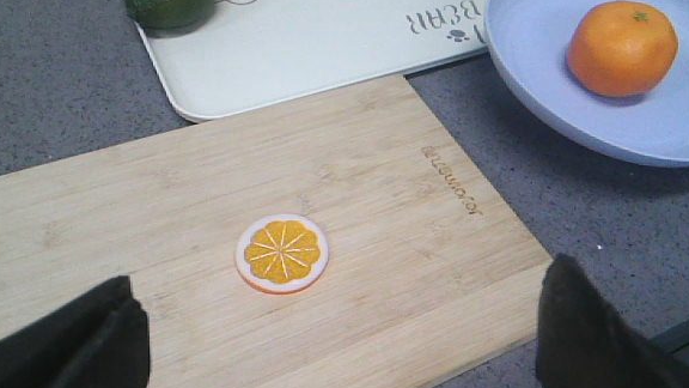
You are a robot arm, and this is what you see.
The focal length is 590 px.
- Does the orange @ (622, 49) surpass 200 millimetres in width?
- Nope.
